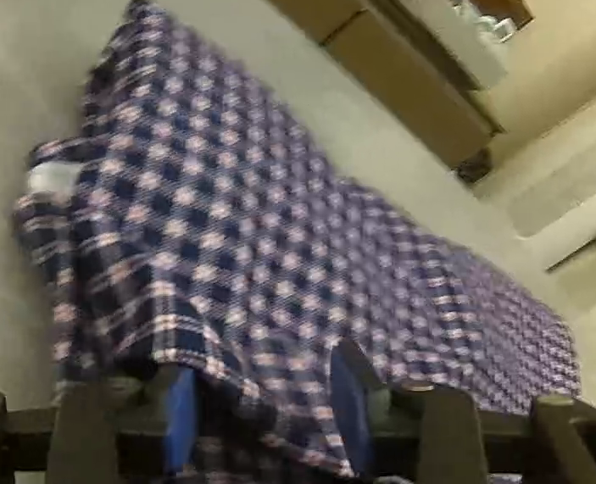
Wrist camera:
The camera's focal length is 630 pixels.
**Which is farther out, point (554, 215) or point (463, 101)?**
point (554, 215)

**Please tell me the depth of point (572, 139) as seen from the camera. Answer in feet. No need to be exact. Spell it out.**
six feet

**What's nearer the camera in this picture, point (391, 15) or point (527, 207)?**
point (391, 15)

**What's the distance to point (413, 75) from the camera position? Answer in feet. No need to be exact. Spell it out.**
five feet

